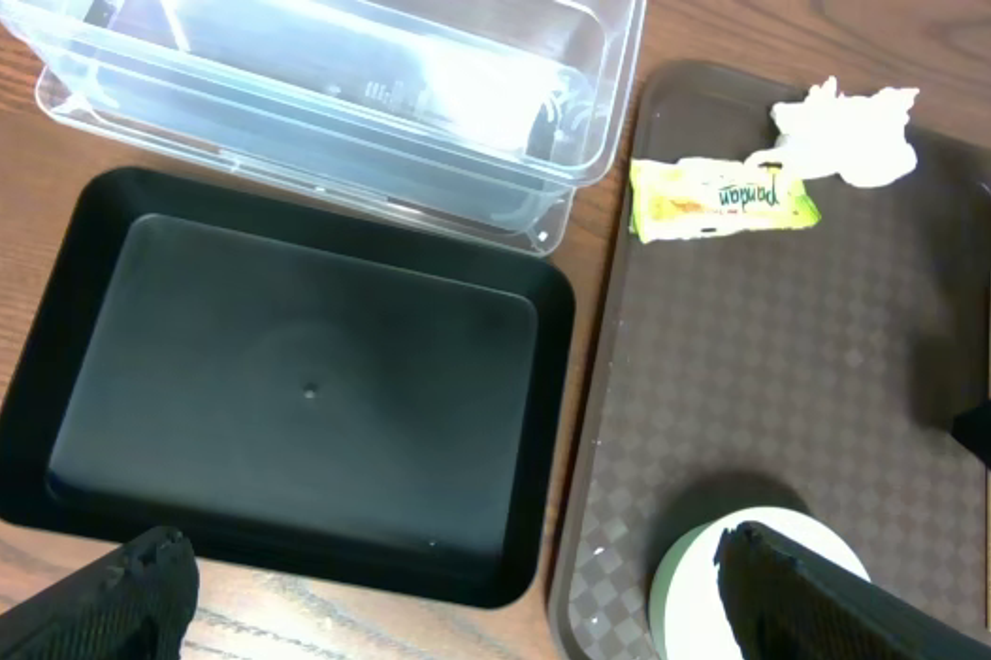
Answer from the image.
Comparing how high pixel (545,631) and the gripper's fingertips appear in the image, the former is lower.
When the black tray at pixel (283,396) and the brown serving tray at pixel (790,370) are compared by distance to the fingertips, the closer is the black tray.
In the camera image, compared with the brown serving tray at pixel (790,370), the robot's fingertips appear lower.
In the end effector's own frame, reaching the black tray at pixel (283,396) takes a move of 95 mm left, 106 mm down and 222 mm forward.
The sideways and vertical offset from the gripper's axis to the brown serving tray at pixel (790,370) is 215 mm right and 116 mm down.
